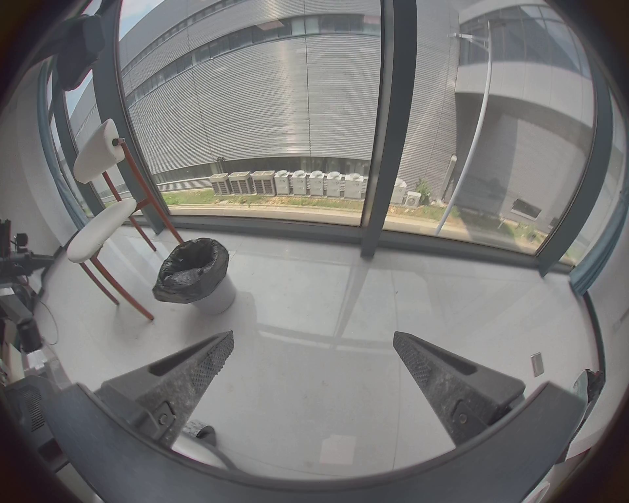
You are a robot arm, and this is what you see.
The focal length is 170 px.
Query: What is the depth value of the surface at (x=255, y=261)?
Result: Maybe 807 millimeters.
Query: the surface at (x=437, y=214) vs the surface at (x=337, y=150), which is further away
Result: The surface at (x=437, y=214), I'd say.
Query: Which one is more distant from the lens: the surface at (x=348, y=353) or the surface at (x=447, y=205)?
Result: It's the surface at (x=447, y=205).
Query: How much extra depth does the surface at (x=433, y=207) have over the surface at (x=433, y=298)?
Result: By about 101 millimeters.
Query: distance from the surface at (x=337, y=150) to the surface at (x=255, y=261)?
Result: Somewhere around 628 millimeters.
